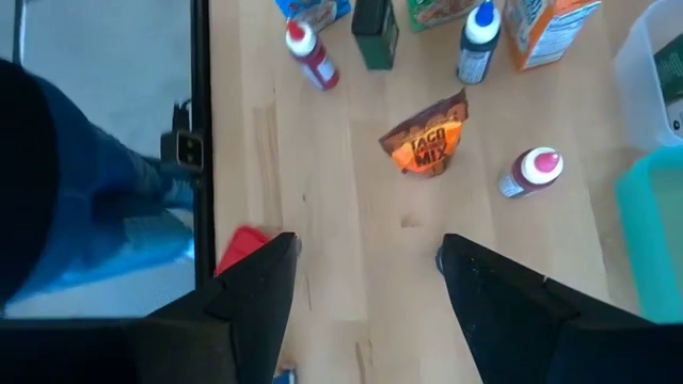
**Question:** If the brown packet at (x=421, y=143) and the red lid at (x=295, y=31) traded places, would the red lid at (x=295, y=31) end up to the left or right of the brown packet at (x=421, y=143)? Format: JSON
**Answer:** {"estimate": "right"}

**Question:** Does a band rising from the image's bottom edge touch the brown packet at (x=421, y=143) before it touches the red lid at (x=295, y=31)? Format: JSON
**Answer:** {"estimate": "yes"}

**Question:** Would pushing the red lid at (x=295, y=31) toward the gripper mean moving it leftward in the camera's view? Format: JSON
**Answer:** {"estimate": "no"}

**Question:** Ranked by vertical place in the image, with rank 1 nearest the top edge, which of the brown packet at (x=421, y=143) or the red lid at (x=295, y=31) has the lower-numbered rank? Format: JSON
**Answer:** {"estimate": "the red lid"}

